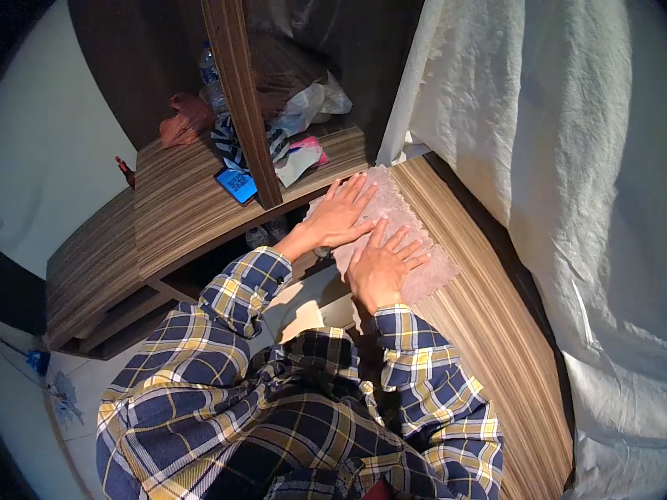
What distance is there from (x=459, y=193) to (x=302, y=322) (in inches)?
34.44

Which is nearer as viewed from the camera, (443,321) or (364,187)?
(443,321)

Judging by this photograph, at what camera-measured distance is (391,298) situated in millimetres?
313

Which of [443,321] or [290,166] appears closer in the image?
[443,321]

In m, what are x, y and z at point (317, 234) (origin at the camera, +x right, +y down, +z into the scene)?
(-0.025, -0.024, 0.397)

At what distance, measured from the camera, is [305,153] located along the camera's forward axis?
66.0cm

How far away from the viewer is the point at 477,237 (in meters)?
0.431

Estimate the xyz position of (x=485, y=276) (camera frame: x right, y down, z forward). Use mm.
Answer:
(274, 46, 403)

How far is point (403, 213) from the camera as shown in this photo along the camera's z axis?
453mm

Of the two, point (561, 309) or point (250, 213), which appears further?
point (250, 213)

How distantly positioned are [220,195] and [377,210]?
43.9cm

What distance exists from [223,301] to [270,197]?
12.96 inches

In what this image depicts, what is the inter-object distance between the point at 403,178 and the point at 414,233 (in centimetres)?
12.2

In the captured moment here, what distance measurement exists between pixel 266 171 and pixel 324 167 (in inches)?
8.86

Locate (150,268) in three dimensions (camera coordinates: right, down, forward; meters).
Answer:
(-0.512, 0.047, 0.576)

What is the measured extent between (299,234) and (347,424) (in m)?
0.274

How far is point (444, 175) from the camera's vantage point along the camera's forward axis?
1.613 ft

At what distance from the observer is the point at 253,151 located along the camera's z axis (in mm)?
439

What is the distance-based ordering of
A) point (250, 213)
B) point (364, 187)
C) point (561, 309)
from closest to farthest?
point (561, 309) → point (364, 187) → point (250, 213)

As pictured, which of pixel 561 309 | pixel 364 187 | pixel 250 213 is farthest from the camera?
pixel 250 213

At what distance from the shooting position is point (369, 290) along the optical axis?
1.064ft

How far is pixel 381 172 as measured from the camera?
0.492 meters

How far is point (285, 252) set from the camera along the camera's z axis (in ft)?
1.229
